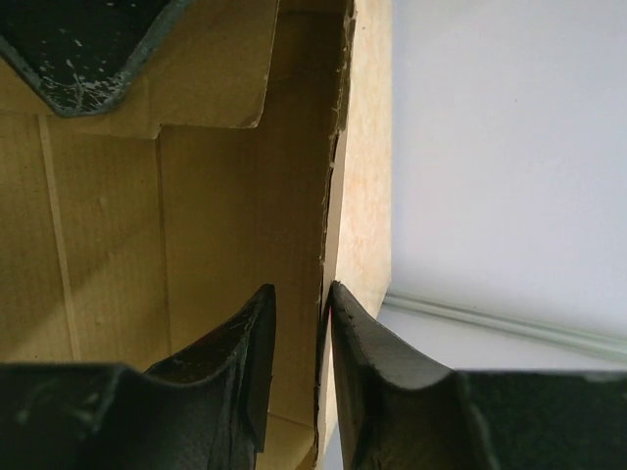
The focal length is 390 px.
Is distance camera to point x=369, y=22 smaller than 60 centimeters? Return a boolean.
true
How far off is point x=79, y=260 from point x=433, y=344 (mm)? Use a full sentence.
Point x=433, y=344 and point x=79, y=260 are 676 millimeters apart.
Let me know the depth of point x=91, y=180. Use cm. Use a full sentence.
Measured from the camera, point x=91, y=180 is 14.0 centimeters away.
